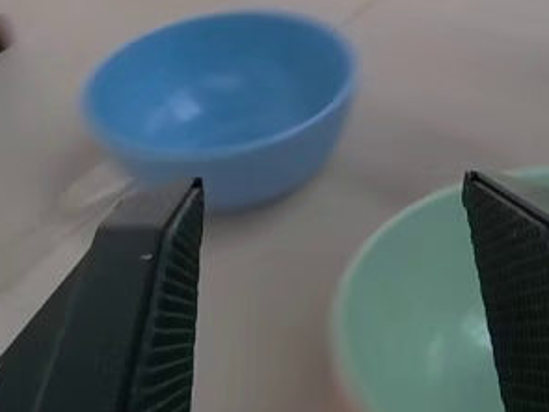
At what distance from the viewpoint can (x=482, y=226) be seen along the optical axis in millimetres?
97

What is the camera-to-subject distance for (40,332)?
69mm

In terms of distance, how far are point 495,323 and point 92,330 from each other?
0.053m

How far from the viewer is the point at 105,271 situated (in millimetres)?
74

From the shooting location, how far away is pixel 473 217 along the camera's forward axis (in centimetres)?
10.1

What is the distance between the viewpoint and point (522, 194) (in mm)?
88

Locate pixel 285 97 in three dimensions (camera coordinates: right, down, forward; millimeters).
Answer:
(6, -58, 392)

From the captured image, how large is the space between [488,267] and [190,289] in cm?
3.9

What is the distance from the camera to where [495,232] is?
0.303 ft

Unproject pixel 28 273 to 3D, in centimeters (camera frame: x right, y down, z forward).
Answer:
(-11.3, 3.1, 34.4)

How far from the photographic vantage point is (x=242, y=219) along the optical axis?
350 mm

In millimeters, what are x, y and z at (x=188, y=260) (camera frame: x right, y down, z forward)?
(-10, 6, 87)

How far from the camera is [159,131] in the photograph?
40.1cm

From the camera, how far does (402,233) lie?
0.244 m
